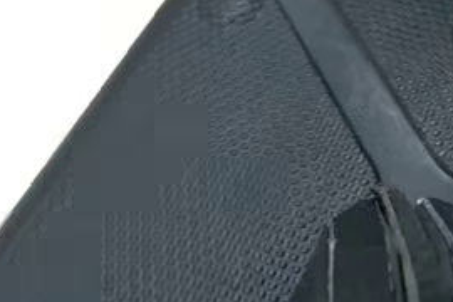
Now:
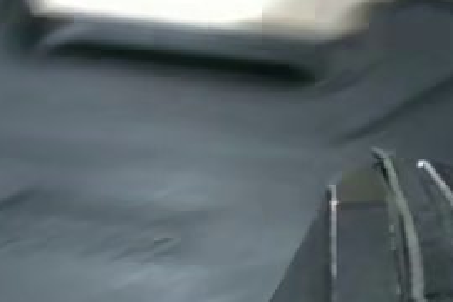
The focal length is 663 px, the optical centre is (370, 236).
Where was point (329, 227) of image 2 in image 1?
on the gripper
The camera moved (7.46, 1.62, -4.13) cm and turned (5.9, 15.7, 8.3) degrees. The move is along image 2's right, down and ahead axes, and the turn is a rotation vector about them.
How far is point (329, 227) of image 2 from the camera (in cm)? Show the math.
In image 1: it moves with the camera, so can't triangulate
Depth ≈ 7.3 cm
